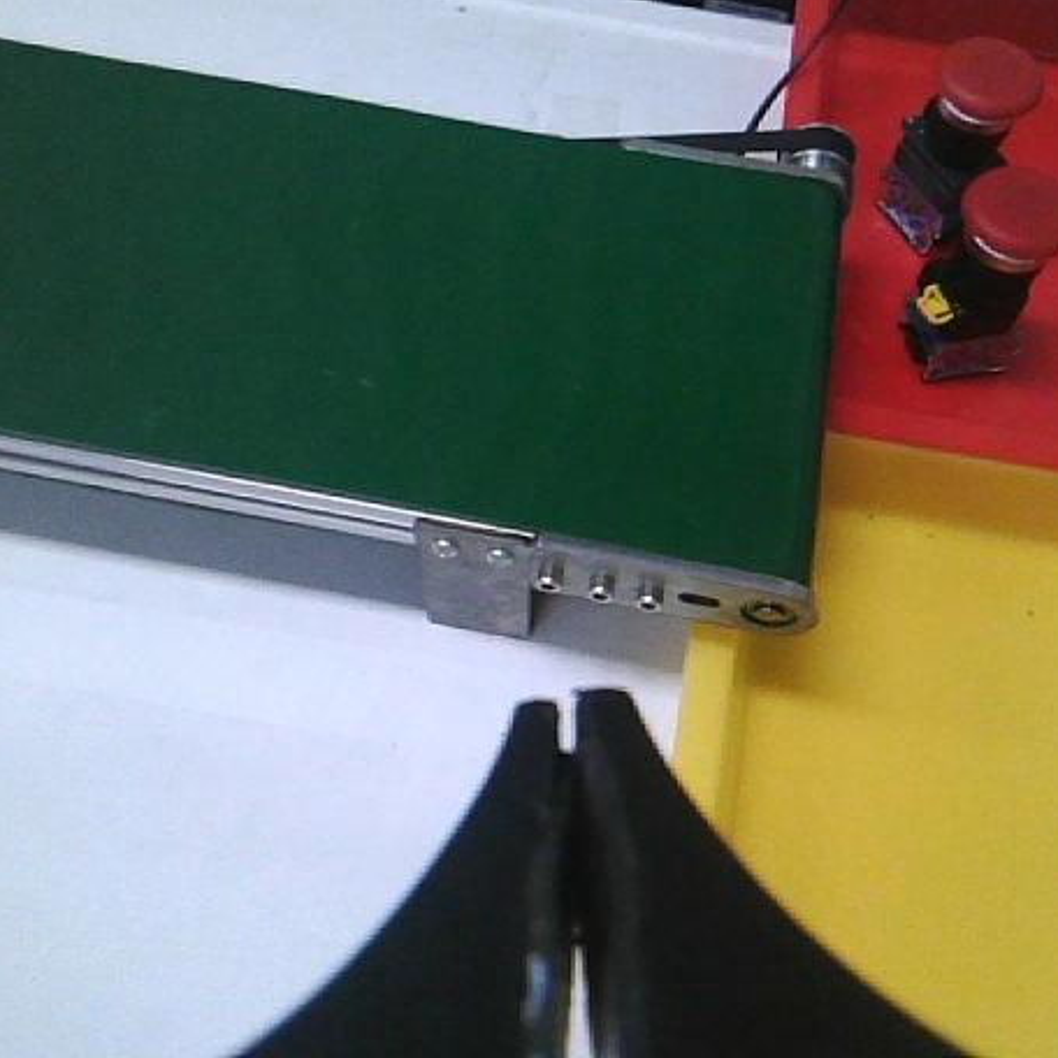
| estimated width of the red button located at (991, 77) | 1.4 inches |
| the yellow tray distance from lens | 14.1 inches |
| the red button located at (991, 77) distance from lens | 16.0 inches |
